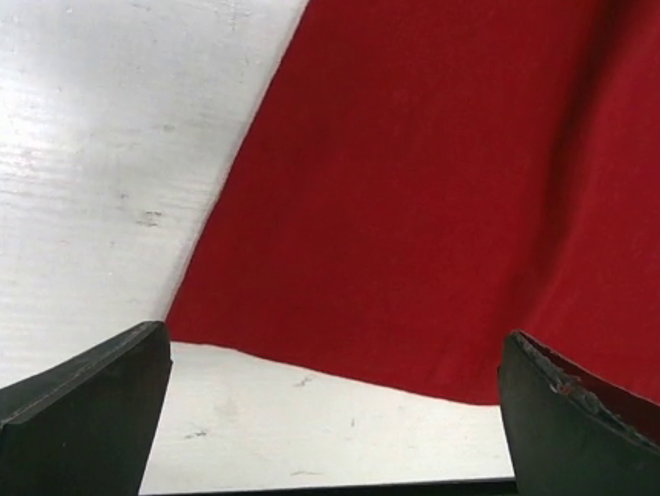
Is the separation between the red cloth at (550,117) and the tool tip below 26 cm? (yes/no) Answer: Yes
